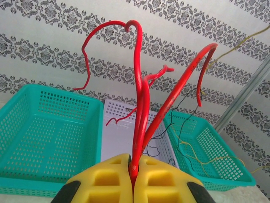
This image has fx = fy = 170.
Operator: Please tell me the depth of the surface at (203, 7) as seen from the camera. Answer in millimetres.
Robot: 585
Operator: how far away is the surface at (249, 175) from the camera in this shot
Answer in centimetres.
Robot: 55.9
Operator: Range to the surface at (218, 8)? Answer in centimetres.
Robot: 59.9
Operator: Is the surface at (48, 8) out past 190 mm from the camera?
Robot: yes
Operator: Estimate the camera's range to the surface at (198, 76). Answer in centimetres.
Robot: 75.1
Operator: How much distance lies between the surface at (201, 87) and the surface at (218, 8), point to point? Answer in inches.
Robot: 13.1
